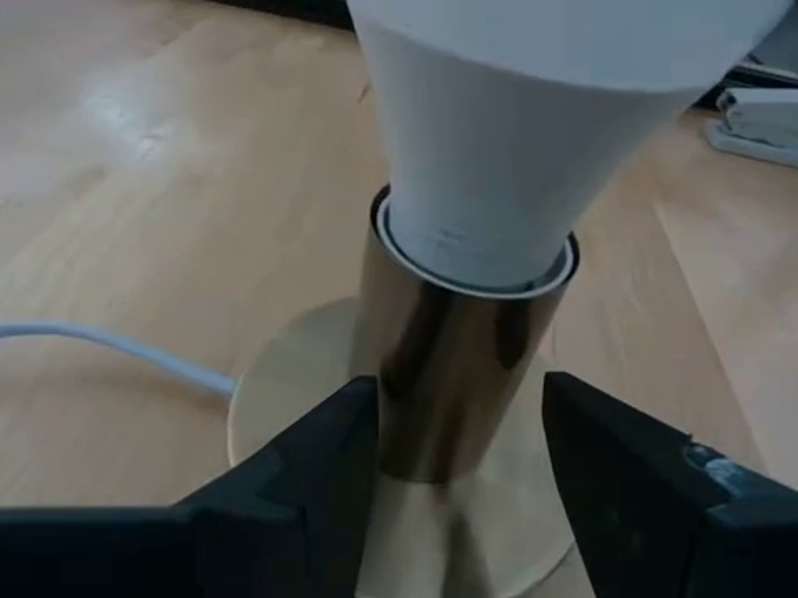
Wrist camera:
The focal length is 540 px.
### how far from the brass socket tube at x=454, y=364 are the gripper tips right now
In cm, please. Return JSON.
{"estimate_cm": 1.4}

